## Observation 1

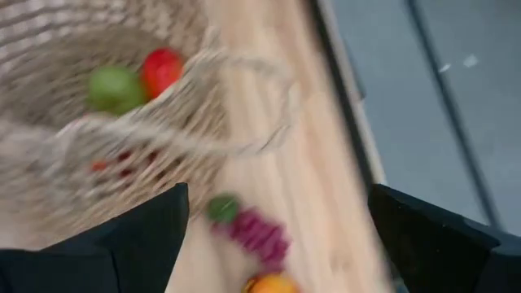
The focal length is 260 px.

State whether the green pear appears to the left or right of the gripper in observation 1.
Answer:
left
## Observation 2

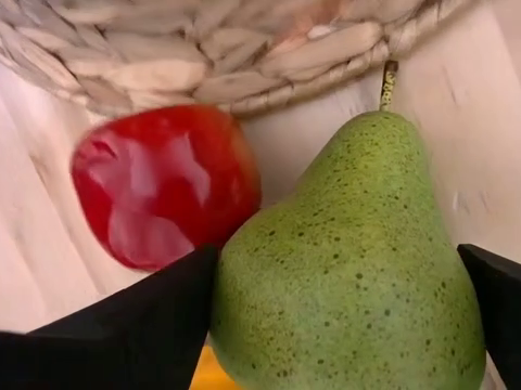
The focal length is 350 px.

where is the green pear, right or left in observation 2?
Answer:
right
